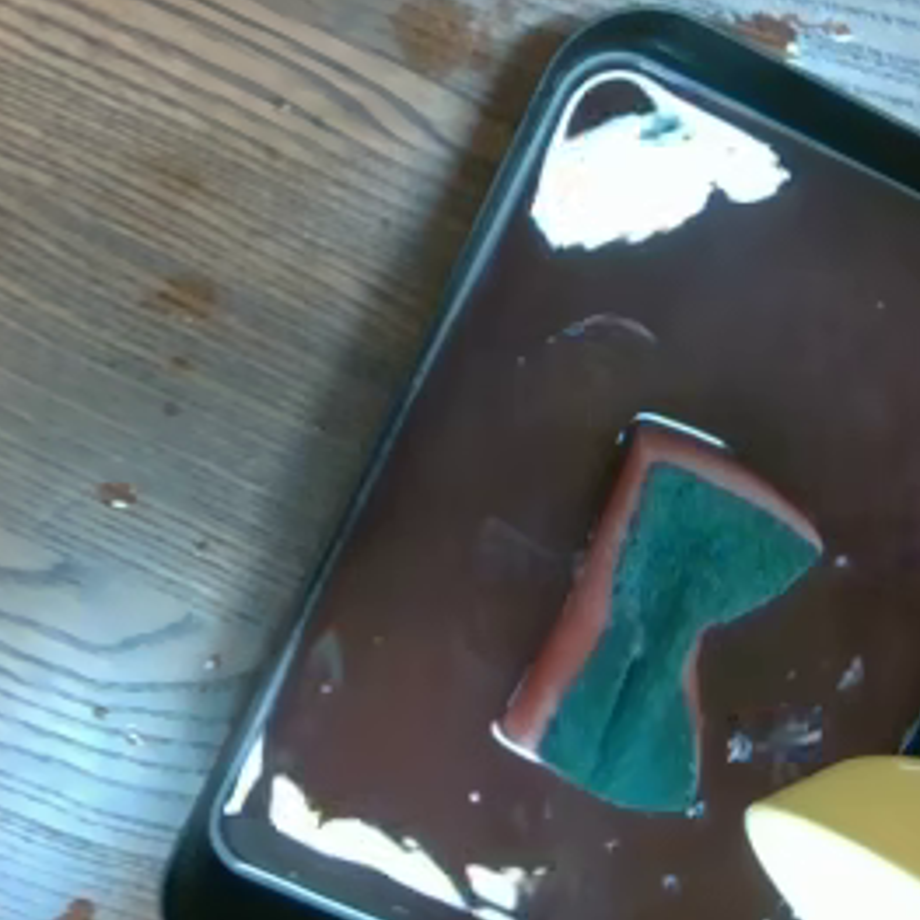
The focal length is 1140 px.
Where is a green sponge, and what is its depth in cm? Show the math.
Position in the image: (662, 624)
Edges: (578, 786), (737, 467)
Size in the image = √((737 − 578)² + (786 − 467)²) = 356 px
True size ≈ 9.5 cm
Depth = focal length × true size ÷ size in the image = 1140 × 9.5 ÷ 356 = 30.4 cm
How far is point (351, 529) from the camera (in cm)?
31.4
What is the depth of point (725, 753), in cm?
32.5
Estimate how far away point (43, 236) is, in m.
0.305
